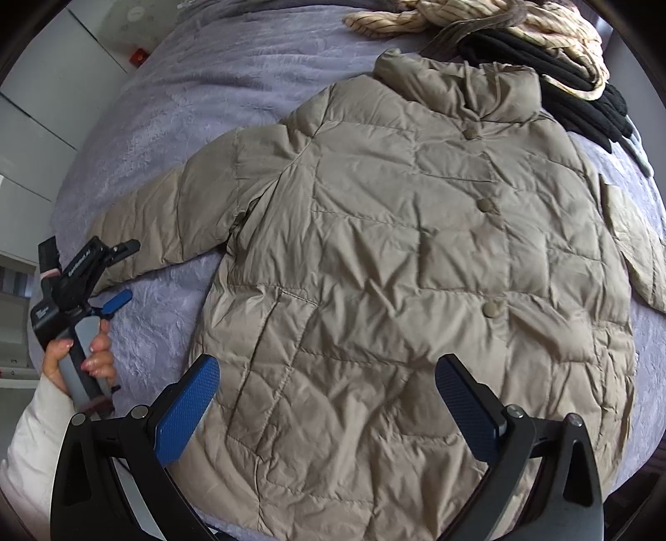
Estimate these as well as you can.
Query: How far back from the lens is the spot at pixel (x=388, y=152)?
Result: 20 centimetres
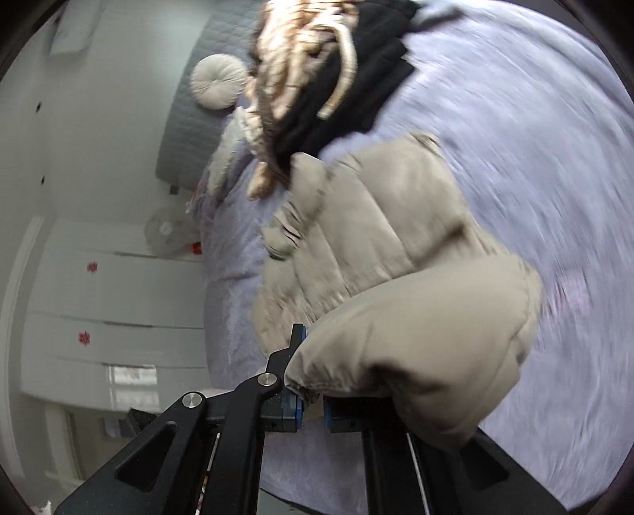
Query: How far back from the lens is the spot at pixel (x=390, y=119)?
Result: 33 centimetres
